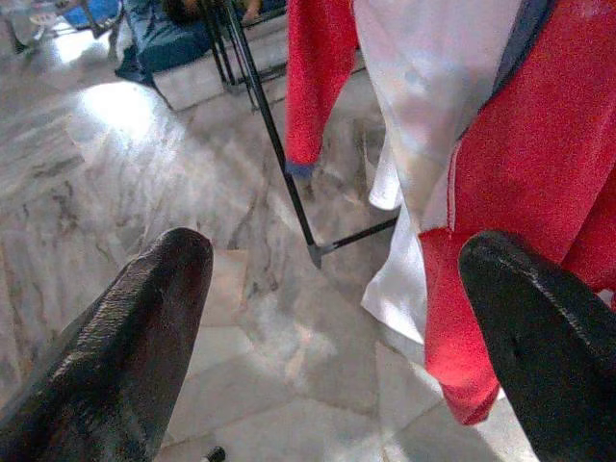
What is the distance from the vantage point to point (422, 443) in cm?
66.4

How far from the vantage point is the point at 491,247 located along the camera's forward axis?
8.9 cm

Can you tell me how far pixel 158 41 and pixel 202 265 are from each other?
4.233ft

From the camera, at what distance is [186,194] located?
108.9 centimetres

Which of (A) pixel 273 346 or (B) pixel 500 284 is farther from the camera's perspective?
(A) pixel 273 346

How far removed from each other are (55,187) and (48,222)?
0.145 metres

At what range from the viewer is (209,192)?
3.546 ft

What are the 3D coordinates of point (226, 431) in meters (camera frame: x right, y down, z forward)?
(-0.155, 0.371, 0.709)

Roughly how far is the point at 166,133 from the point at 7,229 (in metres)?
0.523

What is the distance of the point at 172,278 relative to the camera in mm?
75

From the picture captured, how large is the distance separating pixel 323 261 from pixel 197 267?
31.87 inches

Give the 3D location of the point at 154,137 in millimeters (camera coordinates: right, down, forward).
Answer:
(-505, -289, 1256)

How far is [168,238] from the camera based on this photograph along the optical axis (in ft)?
0.290

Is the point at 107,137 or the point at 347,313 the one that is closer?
the point at 347,313

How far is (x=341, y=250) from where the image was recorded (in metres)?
0.907

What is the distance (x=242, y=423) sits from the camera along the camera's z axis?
715 mm

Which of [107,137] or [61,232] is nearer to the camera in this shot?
[61,232]

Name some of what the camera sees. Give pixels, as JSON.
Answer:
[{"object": "rack leg", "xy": [280, 155]}]
